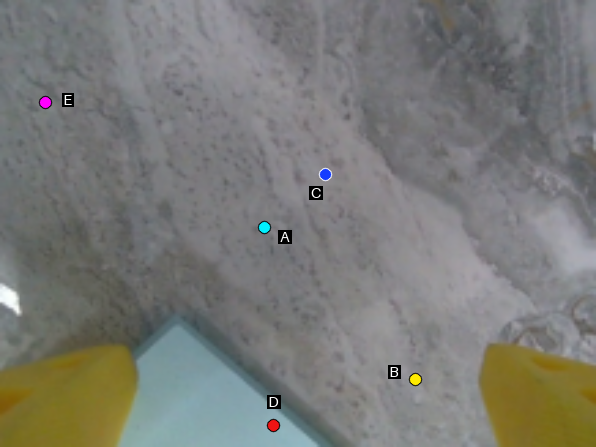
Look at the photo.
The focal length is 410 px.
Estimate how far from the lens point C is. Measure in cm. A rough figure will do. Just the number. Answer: 10
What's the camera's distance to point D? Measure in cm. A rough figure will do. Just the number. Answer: 11
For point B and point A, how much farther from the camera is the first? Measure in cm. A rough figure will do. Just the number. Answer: 2
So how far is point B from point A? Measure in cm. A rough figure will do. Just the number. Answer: 7
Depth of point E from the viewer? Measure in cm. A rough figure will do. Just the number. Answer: 8
